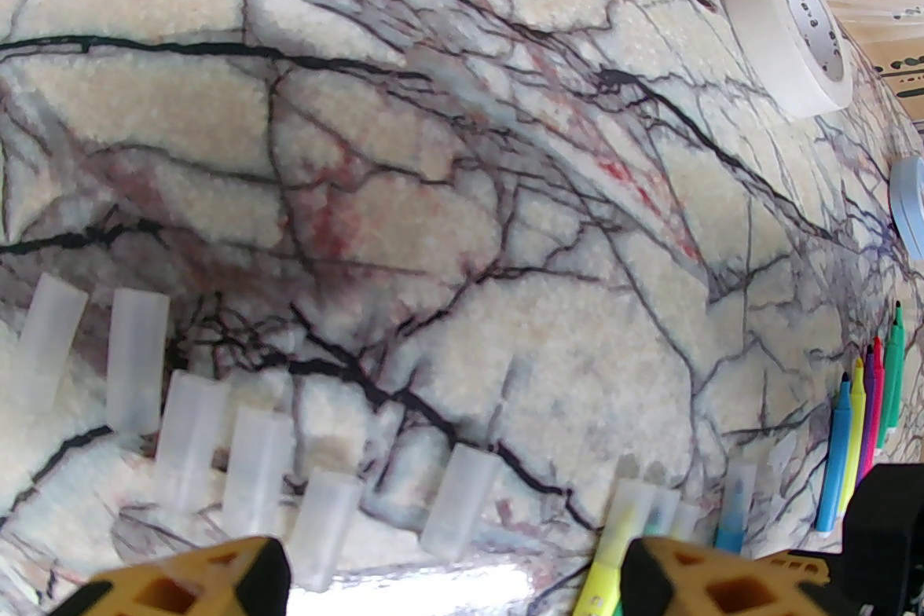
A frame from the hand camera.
Prompt: If the arm reached for the image centre instead of the yellow marker at (x=857, y=377), which way would it need to shift to reach the yellow marker at (x=857, y=377), left or right?
Response: right

Prompt: Suppose the robot wants the yellow marker at (x=857, y=377) dead centre in its view. Should it rotate the camera left or right?
Response: right

Prompt: A time-of-flight sensor at the camera times light round trips. Which gives the shorter round trip: the yellow marker at (x=857, y=377) or the pale translucent pen cap at (x=57, y=304)?
Response: the pale translucent pen cap

